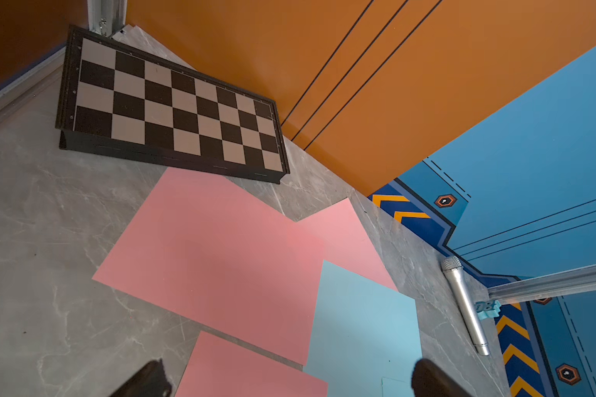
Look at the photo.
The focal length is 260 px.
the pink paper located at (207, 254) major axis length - 29 cm
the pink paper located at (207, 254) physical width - 20 cm
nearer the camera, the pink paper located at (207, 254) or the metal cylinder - the pink paper
